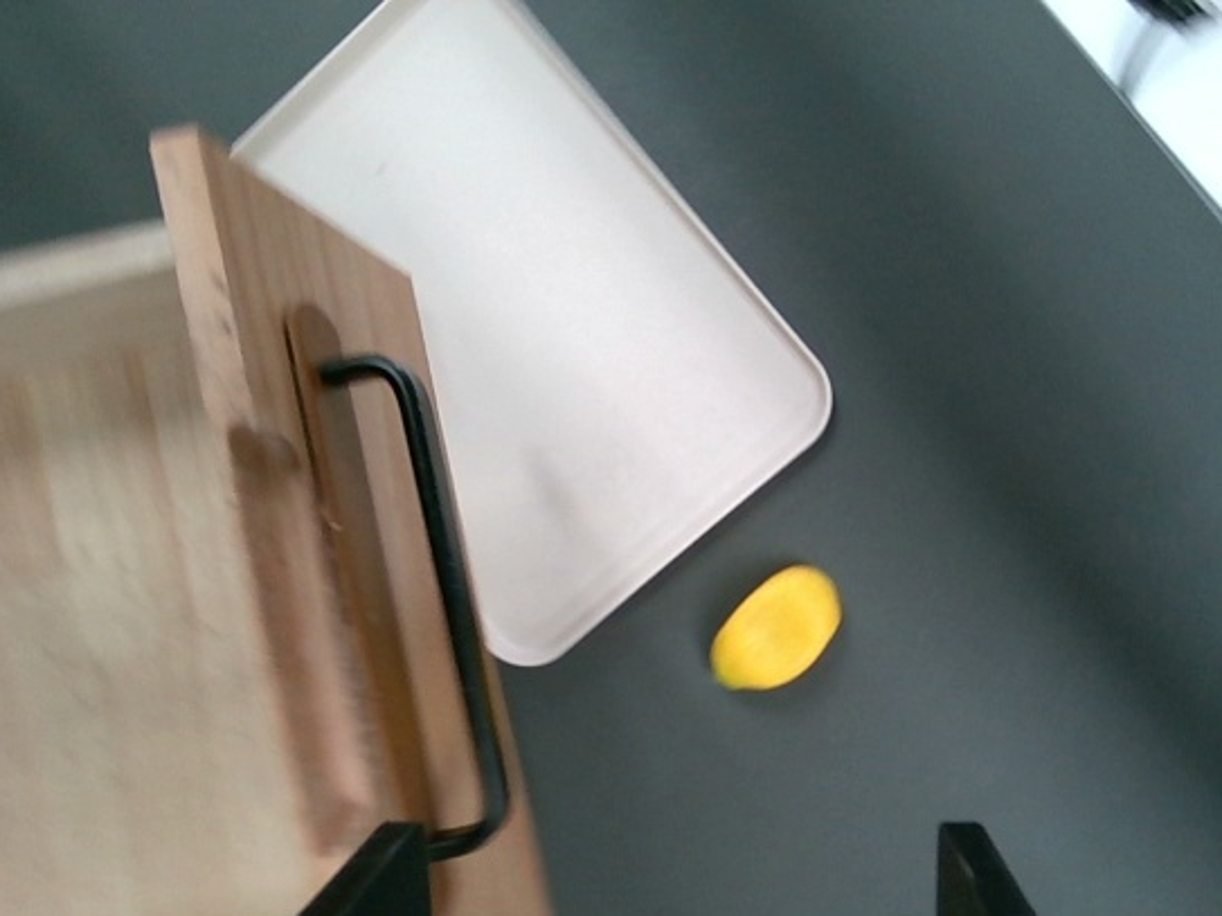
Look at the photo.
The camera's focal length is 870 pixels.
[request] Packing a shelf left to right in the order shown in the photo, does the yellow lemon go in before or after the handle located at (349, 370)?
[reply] After
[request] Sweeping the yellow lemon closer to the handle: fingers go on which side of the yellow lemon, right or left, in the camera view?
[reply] Right
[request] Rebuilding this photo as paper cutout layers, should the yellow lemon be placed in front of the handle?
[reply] No
